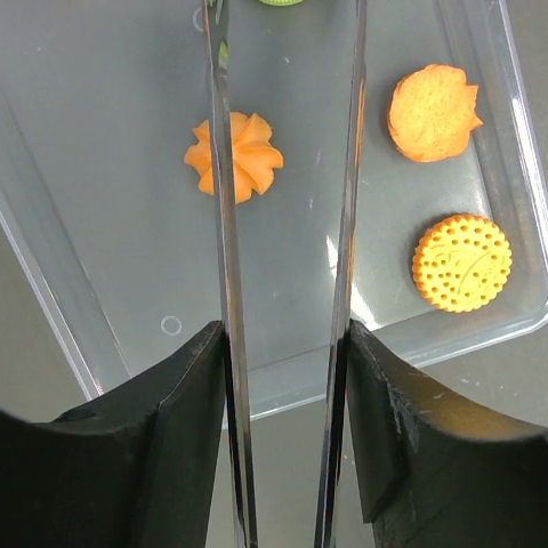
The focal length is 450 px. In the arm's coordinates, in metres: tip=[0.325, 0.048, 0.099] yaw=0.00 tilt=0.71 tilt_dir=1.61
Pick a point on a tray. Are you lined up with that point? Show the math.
Tray: at (74, 99)
Going straight down, the gripper lands at: (292, 285)
Error right in the picture ≈ -0.103 m
Error up in the picture ≈ 0.092 m
Picture right, in the arm's axes = (cos(yaw), sin(yaw)) = (cos(0.00), sin(0.00)) = (1.000, 0.000)
Picture up, in the arm's axes = (-sin(yaw), cos(yaw)) = (0.000, 1.000)
Move = error right × picture right + error up × picture up = -0.103 × (1.000, 0.000) + 0.092 × (0.000, 1.000) = (-0.103, 0.092) m
New position = tip + move = (0.325, 0.048) + (-0.103, 0.092) = (0.222, 0.140) m
Distance to move = √((-0.103)² + 0.092²) = 0.138 m
Lined up (within 0.02 m)? 0.138 ≥ 0.02, so no
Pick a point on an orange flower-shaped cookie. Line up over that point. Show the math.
Orange flower-shaped cookie: at (257, 159)
Going straight down, the gripper lands at: (292, 285)
Error right in the picture ≈ -0.015 m
Error up in the picture ≈ 0.062 m
Picture right, in the arm's axes = (cos(yaw), sin(yaw)) = (cos(0.00), sin(0.00)) = (1.000, 0.000)
Picture up, in the arm's axes = (-sin(yaw), cos(yaw)) = (0.000, 1.000)
Move = error right × picture right + error up × picture up = -0.015 × (1.000, 0.000) + 0.062 × (0.000, 1.000) = (-0.015, 0.062) m
New position = tip + move = (0.325, 0.048) + (-0.015, 0.062) = (0.310, 0.110) m
Distance to move = √((-0.015)² + 0.062²) = 0.064 m
Already lined up (within 0.02 m)? 0.064 ≥ 0.02, so no
